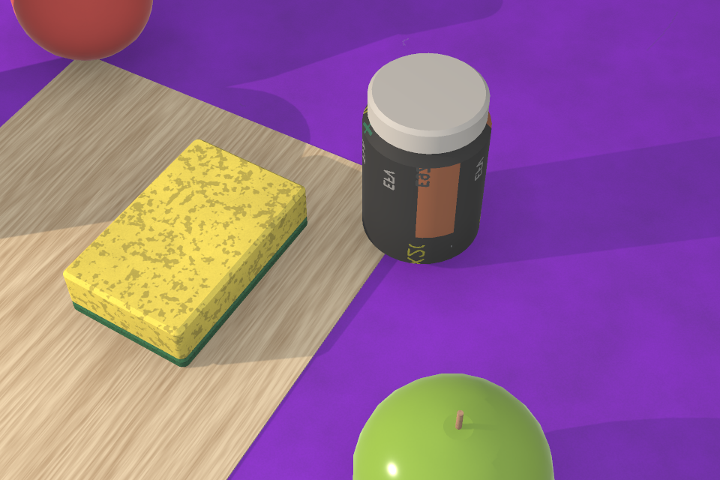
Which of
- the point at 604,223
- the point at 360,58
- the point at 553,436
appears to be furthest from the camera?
the point at 360,58

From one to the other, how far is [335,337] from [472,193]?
97 millimetres

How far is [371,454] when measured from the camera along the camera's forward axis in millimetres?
429

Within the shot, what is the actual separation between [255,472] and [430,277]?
140 millimetres

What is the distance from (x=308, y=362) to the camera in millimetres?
530

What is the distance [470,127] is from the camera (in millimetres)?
499

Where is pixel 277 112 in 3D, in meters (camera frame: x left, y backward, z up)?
(0.049, -0.643, 0.075)

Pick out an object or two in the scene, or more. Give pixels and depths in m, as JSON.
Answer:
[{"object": "sponge", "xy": [187, 251], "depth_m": 0.536}]

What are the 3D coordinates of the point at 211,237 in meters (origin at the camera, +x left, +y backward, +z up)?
(0.074, -0.542, 0.001)

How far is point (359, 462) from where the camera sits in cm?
43.6

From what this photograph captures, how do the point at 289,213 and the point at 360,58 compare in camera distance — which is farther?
the point at 360,58

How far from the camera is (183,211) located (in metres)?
0.553

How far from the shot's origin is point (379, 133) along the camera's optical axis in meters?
0.509

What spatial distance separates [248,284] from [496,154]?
16.6 centimetres

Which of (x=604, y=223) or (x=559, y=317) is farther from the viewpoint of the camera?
(x=604, y=223)

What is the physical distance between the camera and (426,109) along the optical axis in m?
0.503

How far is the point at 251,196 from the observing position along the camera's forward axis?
22.02 inches

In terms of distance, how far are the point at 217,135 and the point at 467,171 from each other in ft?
0.580
